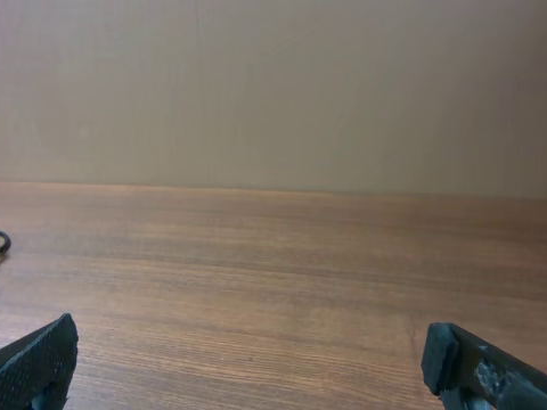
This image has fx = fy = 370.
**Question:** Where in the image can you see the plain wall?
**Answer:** x=260, y=92

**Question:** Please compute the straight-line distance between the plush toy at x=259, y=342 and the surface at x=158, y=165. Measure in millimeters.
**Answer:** not in the image

